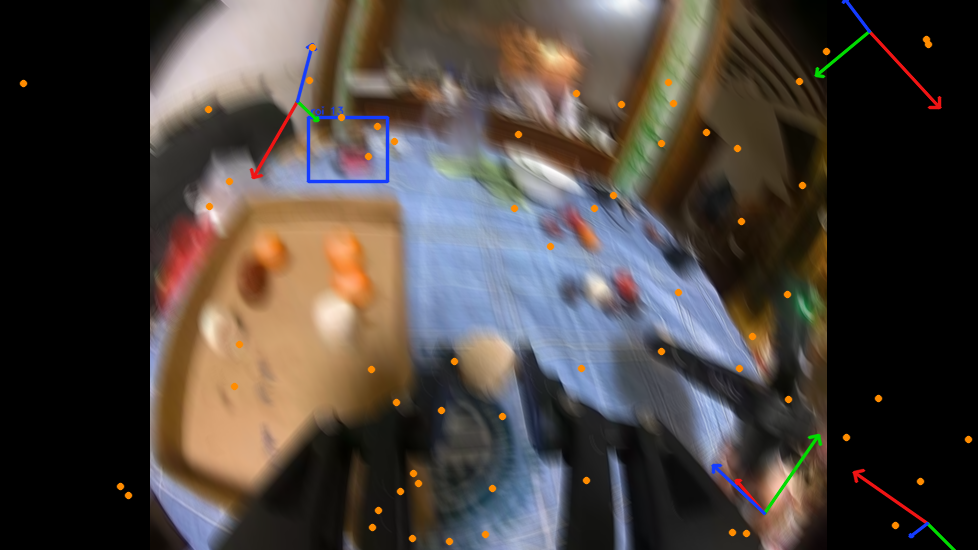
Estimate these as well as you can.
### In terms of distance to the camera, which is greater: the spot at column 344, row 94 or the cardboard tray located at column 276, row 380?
the spot at column 344, row 94

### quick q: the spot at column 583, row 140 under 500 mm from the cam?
no

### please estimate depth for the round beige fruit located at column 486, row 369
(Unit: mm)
roughly 108 mm

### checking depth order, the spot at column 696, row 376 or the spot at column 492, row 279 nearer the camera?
the spot at column 696, row 376

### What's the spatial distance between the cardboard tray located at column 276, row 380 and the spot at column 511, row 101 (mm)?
roughly 1211 mm

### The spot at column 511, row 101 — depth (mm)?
roughly 930 mm

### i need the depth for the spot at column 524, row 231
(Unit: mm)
roughly 362 mm

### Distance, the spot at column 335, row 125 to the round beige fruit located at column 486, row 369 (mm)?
roughly 1622 mm

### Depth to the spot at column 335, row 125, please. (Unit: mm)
roughly 1095 mm

